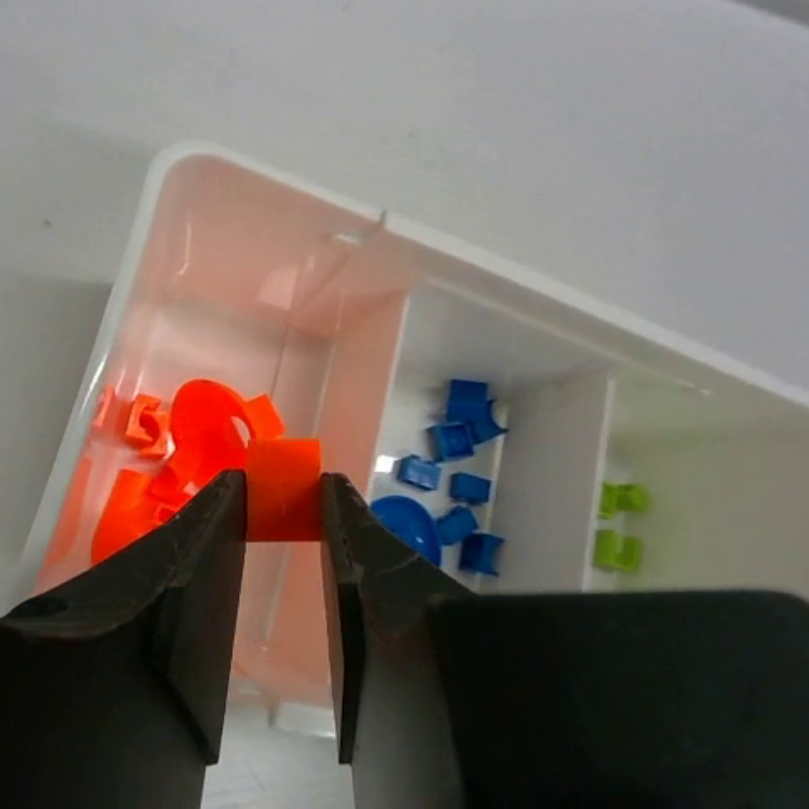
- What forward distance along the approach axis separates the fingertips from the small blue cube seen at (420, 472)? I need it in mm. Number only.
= 71
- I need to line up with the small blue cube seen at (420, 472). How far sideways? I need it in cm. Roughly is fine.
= right 5
